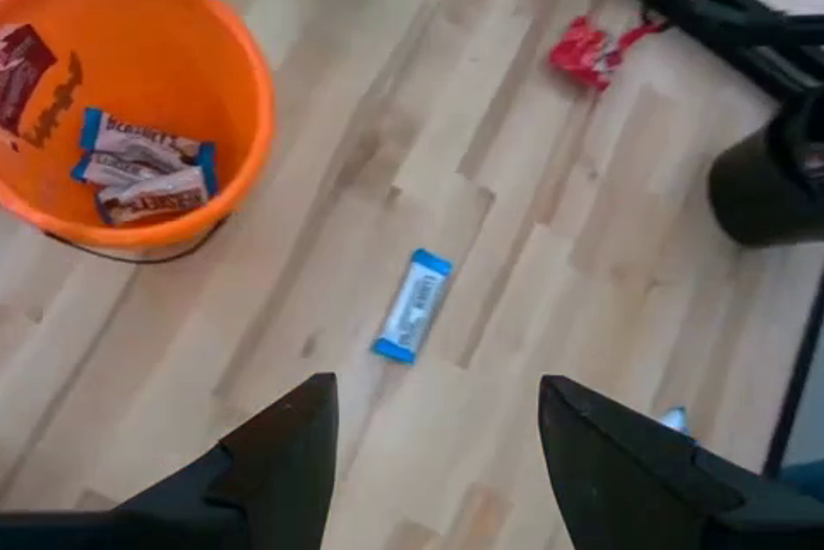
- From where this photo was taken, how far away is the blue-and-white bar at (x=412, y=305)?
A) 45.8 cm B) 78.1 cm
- A
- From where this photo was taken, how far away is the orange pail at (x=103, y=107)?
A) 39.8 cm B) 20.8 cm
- A
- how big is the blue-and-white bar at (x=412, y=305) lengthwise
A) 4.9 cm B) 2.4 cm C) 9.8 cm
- C
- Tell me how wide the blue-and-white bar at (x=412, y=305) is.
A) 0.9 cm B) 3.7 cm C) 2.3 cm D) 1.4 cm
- B
